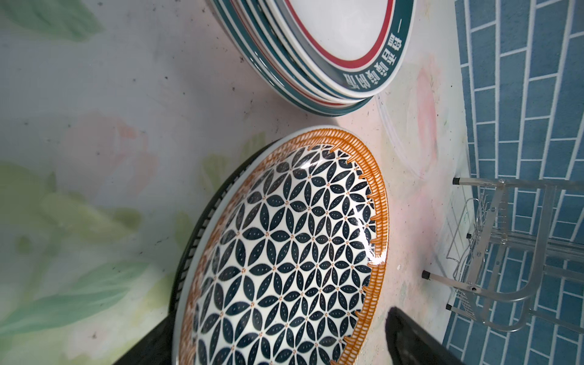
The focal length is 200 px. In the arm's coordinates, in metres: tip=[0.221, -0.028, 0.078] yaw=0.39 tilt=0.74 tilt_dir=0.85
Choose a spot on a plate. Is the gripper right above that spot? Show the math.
Plate: pixel (283, 297)
Spot straight below the gripper: (238, 269)
Error right in the image ≈ 0.039 m
Error up in the image ≈ -0.038 m
Image right, in the arm's axes = (cos(yaw), sin(yaw)) = (cos(0.39), sin(0.39)) = (0.925, 0.380)
Image up, in the arm's axes = (-sin(yaw), cos(yaw)) = (-0.380, 0.925)
Move = error right × image right + error up × image up = 0.039 × (0.925, 0.380) + (-0.038) × (-0.380, 0.925) = (0.051, -0.020) m
New position = tip + move = (0.221, -0.028) + (0.051, -0.020) = (0.272, -0.048) m
Distance to move = √(0.051² + (-0.020)²) = 0.055 m
Lined up (within 0.02 m)? 0.055 ≥ 0.02, so no
